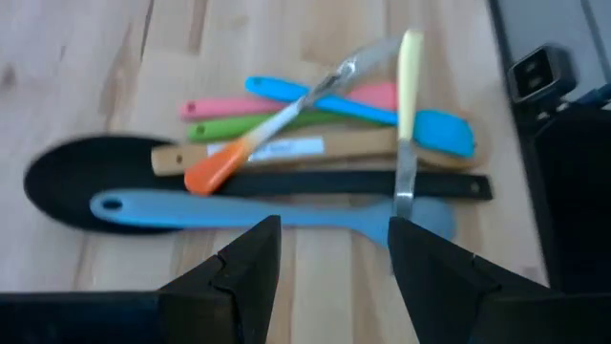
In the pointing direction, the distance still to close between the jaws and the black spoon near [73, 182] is 8 cm.
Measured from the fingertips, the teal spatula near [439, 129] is 22 cm away.
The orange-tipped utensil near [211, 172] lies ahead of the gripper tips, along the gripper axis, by 11 cm.
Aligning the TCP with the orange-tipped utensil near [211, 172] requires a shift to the left.
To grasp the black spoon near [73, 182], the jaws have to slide left.
